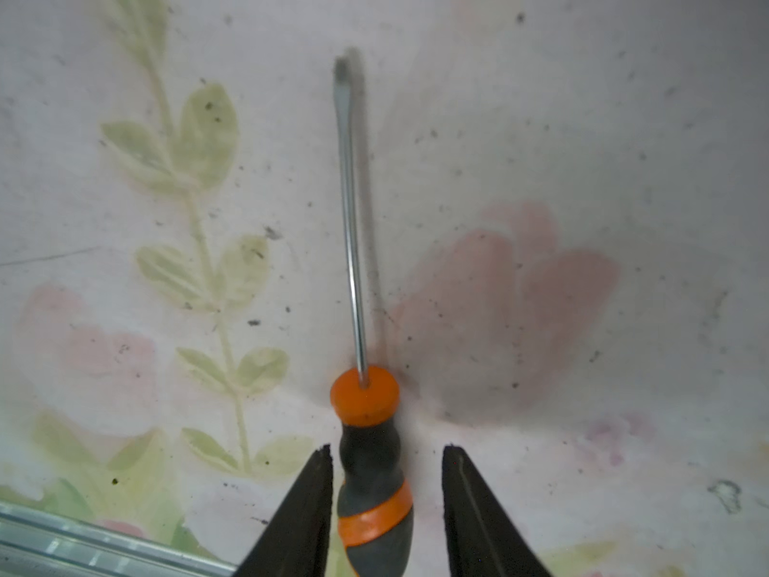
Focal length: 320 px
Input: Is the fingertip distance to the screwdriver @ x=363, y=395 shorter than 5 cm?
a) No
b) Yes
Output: b)
